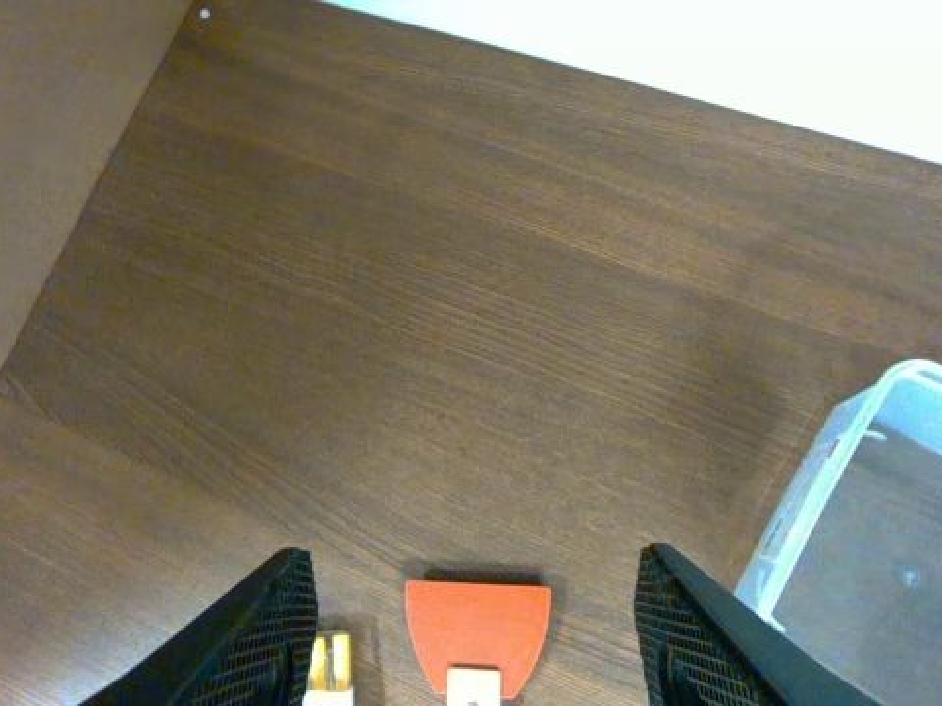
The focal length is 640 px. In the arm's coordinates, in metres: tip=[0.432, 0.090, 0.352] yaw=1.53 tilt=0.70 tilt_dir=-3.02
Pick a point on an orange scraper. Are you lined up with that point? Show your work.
Orange scraper: pixel (475, 620)
Spot straight below the gripper: (546, 524)
Offset right in the image ~ -0.047 m
Offset up in the image ~ -0.063 m
Image right, in the arm's axes = (cos(yaw), sin(yaw)) = (cos(1.53), sin(1.53)) = (0.041, 0.999)
Image up, in the arm's axes = (-sin(yaw), cos(yaw)) = (-0.999, 0.041)
Move = offset right * image right + offset up * image up = -0.047 * (0.041, 0.999) + (-0.063) * (-0.999, 0.041) = (0.061, -0.050) m
Target = tip + move = (0.432, 0.090) + (0.061, -0.050) = (0.493, 0.040) m
Length of the move = sqrt(0.061**2 + (-0.050)**2) = 0.079 m
Lined up (within 0.02 m)? 0.079 >= 0.02, so no
